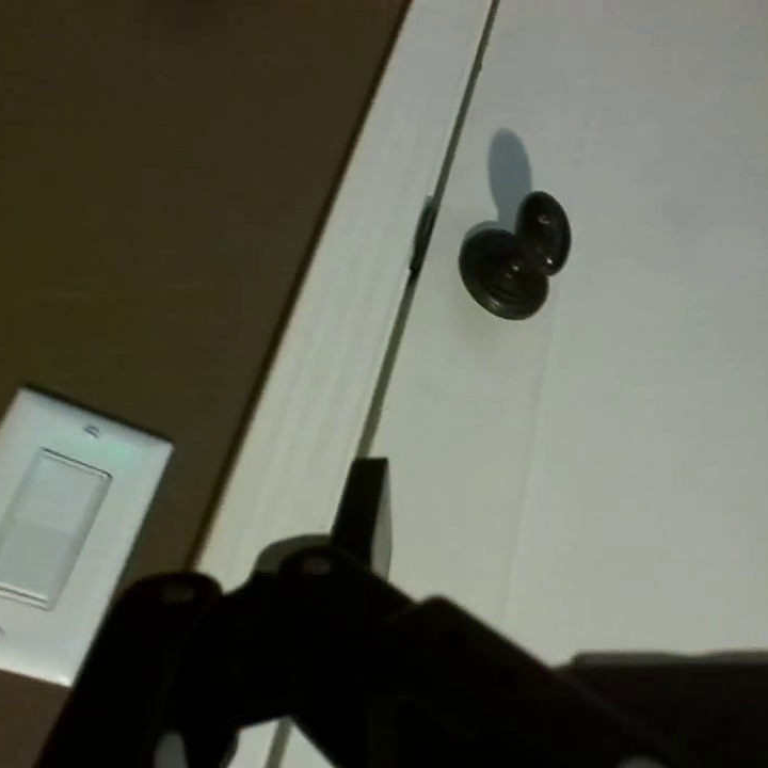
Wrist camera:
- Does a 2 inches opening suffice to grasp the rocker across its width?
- Yes
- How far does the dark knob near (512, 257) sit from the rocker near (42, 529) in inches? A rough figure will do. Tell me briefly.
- Around 13 inches.
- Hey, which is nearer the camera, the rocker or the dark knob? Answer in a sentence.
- The rocker is closest.
